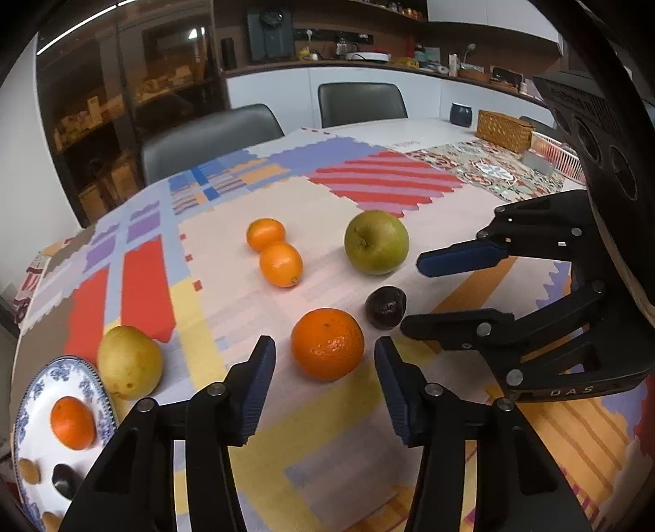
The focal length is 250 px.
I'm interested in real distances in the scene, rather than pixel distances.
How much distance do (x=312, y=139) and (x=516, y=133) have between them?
57.3 centimetres

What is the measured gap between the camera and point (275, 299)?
0.183m

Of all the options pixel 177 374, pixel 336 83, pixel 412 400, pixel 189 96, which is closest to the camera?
pixel 412 400

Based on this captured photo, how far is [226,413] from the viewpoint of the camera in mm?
69

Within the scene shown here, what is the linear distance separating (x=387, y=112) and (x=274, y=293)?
2.977 feet

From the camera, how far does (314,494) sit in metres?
0.090

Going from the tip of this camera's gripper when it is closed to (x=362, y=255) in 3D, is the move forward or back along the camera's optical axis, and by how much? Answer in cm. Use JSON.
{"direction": "forward", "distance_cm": 4.2}

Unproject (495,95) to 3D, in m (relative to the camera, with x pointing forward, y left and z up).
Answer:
(1.020, -1.113, 1.198)

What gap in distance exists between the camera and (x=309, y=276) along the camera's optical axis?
19.7cm

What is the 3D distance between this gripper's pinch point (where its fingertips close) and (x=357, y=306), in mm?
51

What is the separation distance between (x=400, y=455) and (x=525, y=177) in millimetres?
543

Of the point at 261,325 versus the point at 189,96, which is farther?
the point at 189,96

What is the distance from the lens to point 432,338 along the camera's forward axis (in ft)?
0.379

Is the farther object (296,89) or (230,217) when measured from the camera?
(296,89)

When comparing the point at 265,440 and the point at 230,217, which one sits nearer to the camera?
the point at 265,440

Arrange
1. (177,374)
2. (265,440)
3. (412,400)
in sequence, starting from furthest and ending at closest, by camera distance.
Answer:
(177,374) > (265,440) > (412,400)

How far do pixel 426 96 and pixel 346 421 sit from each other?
1.922 m

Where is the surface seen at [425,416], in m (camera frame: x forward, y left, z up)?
(0.066, -0.031, -0.043)

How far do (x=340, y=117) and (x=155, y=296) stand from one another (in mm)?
817

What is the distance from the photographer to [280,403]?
0.128m

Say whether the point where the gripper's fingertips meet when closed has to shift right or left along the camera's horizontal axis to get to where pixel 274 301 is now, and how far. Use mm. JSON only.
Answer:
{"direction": "left", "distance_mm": 37}

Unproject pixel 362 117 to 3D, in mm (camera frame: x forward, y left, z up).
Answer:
(759, -135, 573)

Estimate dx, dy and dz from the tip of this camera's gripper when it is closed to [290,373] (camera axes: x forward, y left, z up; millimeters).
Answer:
(10, 20, -22)

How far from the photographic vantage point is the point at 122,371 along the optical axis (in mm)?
103

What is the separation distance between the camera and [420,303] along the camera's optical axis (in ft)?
0.561

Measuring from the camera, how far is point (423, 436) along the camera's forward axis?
0.060m

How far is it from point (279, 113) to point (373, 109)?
0.428 m
